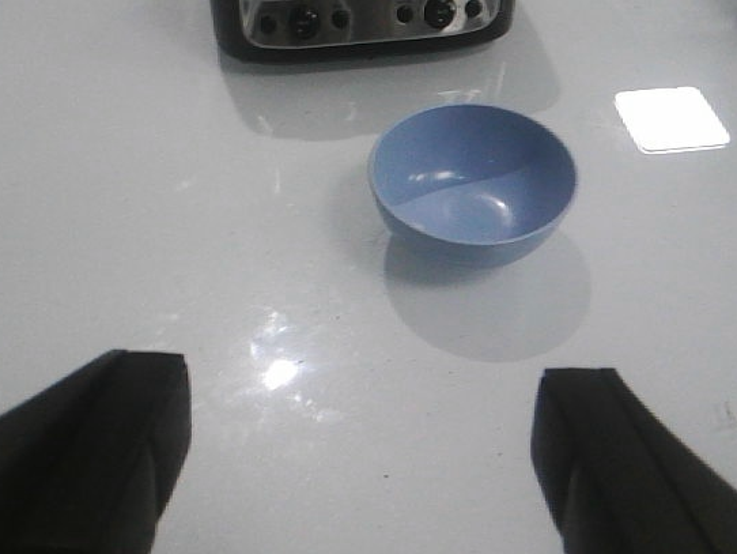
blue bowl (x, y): (473,183)
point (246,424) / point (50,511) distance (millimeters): 312
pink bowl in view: No.
